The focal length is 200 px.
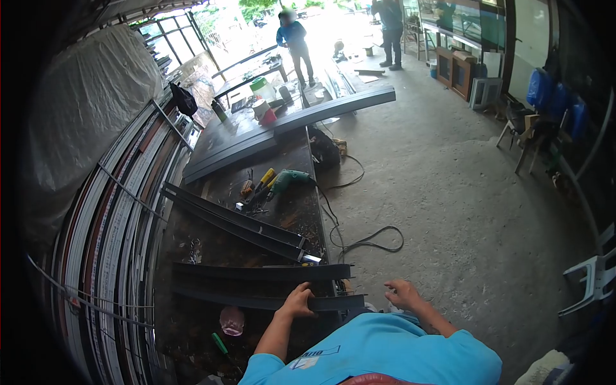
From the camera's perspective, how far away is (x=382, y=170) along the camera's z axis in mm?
1798

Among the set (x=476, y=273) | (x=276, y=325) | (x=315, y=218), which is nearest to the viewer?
(x=276, y=325)

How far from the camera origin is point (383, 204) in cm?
159.6

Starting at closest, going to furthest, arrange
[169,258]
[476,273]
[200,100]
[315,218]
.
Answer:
[315,218] < [169,258] < [476,273] < [200,100]

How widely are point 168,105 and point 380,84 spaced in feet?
10.119

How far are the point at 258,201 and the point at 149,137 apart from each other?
1.712m

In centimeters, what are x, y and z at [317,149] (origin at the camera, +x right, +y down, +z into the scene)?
(-9.2, -42.5, 211.8)

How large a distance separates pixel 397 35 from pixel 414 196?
2.944 m

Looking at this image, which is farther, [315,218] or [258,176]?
[258,176]

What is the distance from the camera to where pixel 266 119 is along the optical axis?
1306 millimetres

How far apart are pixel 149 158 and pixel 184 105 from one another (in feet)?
3.154

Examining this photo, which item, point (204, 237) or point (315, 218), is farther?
point (204, 237)

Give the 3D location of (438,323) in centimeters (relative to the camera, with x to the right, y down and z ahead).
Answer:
(28.0, 33.6, 34.9)

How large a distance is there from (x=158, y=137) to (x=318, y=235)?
207.9 cm

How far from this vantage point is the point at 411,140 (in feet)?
6.286

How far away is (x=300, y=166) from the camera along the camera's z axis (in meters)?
1.024

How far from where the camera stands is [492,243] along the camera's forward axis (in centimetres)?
112.0

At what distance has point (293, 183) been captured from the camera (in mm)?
929

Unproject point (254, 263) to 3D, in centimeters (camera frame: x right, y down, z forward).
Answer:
(-30.7, 31.5, 76.3)

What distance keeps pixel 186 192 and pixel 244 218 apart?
0.747m

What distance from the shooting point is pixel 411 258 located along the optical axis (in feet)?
4.198

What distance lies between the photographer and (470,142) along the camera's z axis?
1676 millimetres
